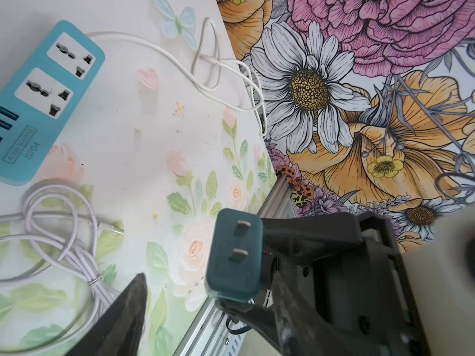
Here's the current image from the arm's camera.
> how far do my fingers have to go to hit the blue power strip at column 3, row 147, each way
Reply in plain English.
Go 173mm left, 30mm up and 94mm forward.
